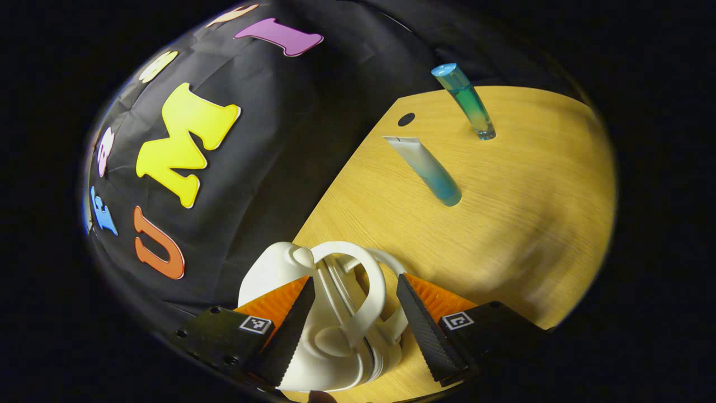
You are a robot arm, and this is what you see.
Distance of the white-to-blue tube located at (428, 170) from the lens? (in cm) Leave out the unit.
17.0

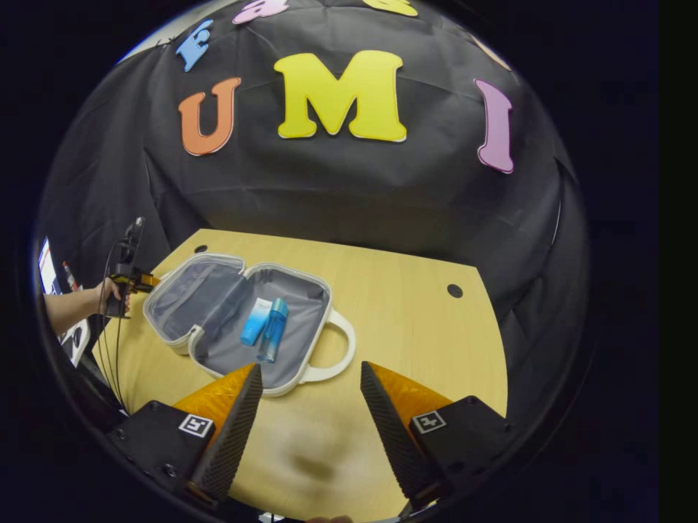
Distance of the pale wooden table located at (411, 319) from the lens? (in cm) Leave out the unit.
51.4

